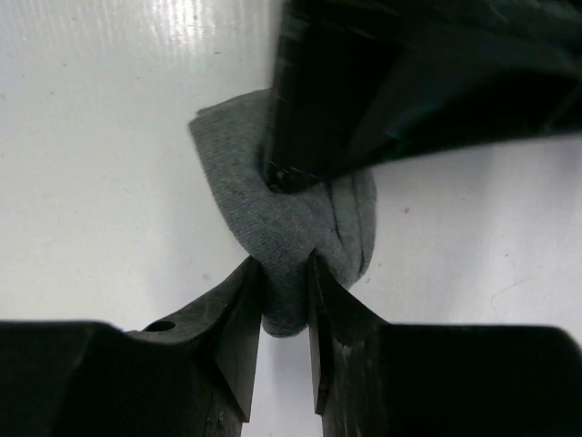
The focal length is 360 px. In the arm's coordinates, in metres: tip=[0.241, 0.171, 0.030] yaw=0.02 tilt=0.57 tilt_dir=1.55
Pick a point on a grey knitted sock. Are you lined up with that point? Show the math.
Grey knitted sock: pixel (330, 218)
Where the gripper would land: (285, 261)
Error right in the picture: about 0.017 m
Error up in the picture: about 0.019 m
Picture right, in the arm's axes = (cos(yaw), sin(yaw)) = (cos(0.02), sin(0.02)) = (1.000, 0.020)
Picture up, in the arm's axes = (-sin(yaw), cos(yaw)) = (-0.020, 1.000)
Move = error right * picture right + error up * picture up = 0.017 * (1.000, 0.020) + 0.019 * (-0.020, 1.000) = (0.017, 0.019) m
Goal = tip + move = (0.241, 0.171) + (0.017, 0.019) = (0.258, 0.190) m
Length of the move = sqrt(0.017^2 + 0.019^2) = 0.025 m
Lined up (within 0.02 m)? 0.025 >= 0.02, so no
